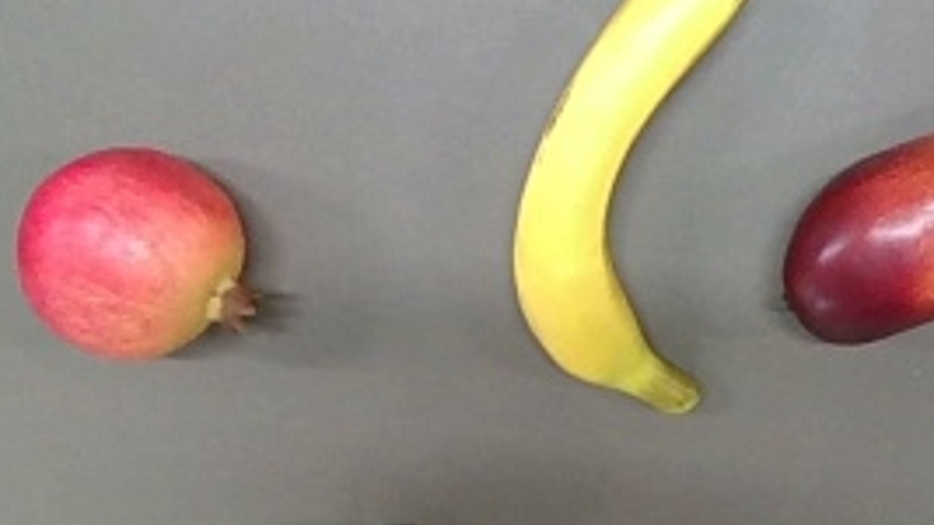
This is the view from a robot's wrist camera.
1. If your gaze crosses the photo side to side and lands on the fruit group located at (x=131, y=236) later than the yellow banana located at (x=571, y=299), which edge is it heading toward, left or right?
left
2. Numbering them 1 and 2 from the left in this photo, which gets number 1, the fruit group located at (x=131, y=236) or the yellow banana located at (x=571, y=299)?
the fruit group
